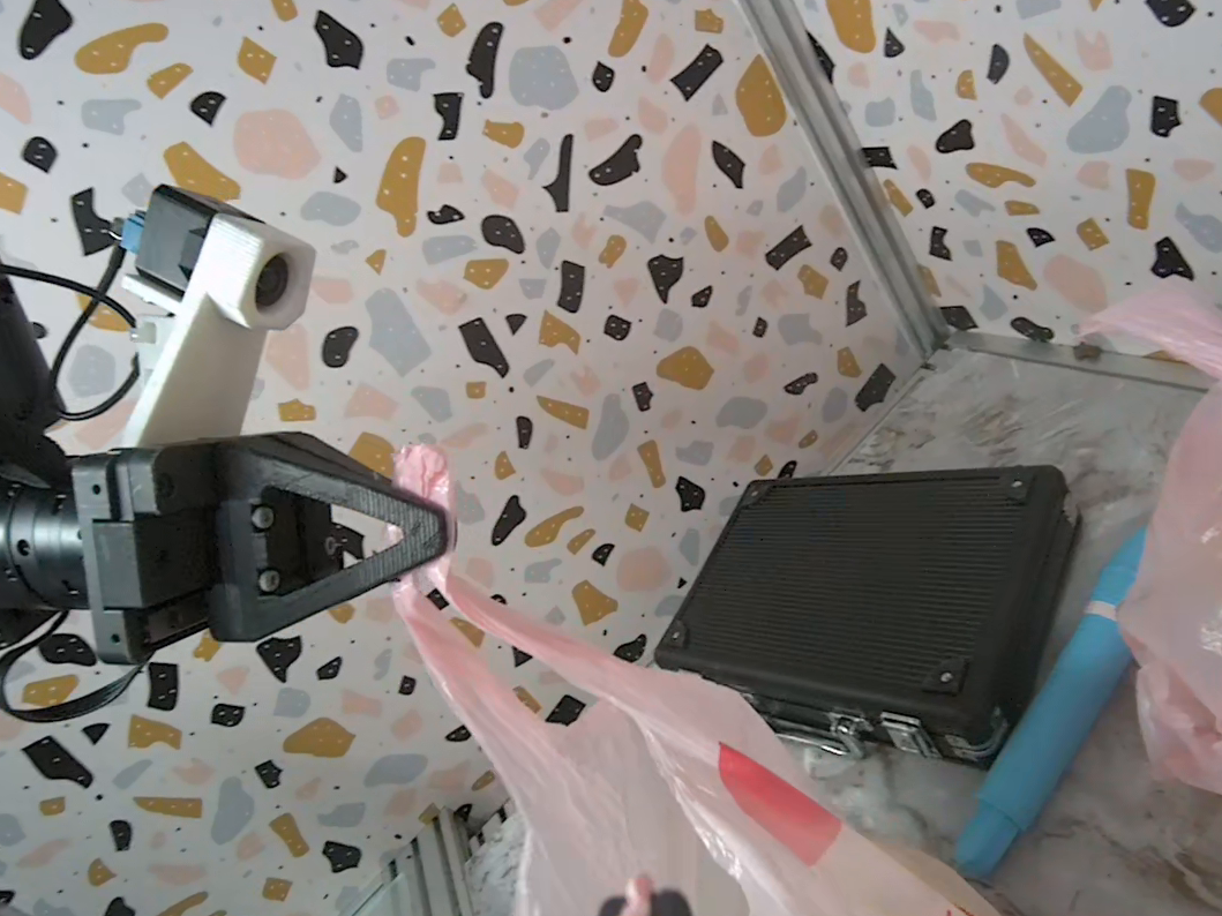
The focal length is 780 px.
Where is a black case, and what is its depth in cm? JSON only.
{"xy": [872, 593], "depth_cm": 57.8}
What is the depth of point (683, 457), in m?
0.832
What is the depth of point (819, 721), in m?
0.564
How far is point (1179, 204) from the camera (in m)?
0.557
